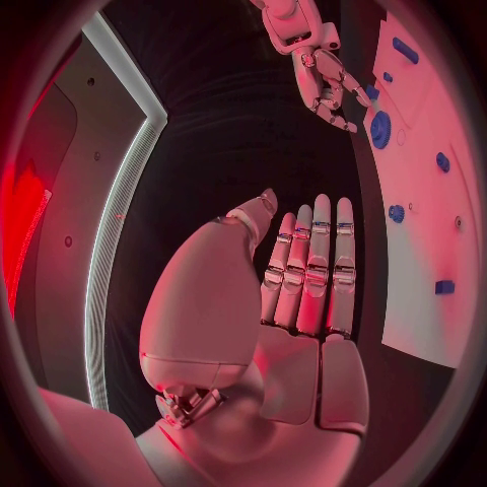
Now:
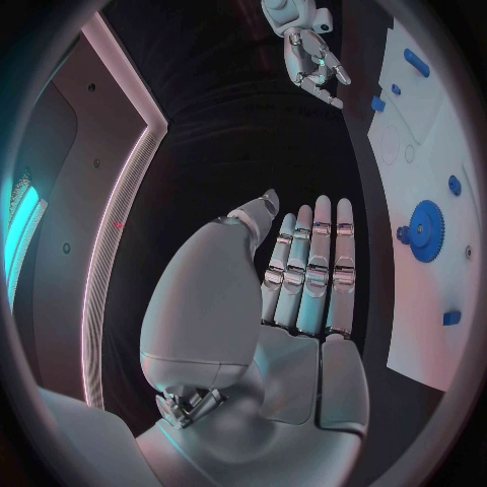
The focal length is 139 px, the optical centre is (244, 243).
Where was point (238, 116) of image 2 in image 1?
[238, 106]
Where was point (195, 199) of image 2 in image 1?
[195, 188]
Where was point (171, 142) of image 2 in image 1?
[171, 133]
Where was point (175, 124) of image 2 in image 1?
[174, 115]
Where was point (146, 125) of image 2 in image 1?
[146, 116]
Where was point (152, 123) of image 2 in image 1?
[152, 114]
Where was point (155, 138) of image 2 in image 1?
[155, 129]
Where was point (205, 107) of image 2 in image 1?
[205, 97]
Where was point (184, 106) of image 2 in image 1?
[183, 97]
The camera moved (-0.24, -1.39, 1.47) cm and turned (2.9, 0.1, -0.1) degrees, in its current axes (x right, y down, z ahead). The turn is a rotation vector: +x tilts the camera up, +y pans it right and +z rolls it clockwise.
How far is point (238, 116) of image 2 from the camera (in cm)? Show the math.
In image 1: (238, 106)
Lens distortion: too large to triangulate
Estimated depth ~ 88.6 cm
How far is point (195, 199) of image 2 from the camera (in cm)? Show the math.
In image 1: (195, 188)
Lens distortion: too large to triangulate
Estimated depth ~ 79.9 cm
